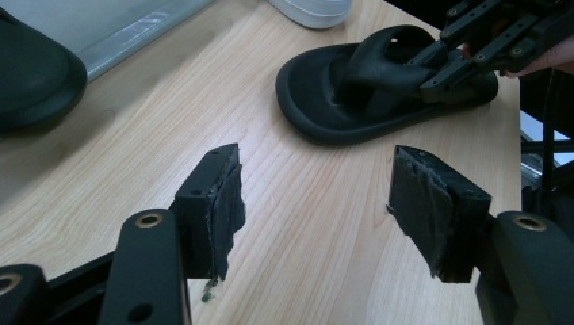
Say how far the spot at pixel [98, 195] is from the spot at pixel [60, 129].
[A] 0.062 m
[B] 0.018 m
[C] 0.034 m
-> A
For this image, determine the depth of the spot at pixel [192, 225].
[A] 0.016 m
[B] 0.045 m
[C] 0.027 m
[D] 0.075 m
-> D
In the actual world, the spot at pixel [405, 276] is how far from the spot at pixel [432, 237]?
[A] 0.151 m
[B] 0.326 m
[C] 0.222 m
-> A
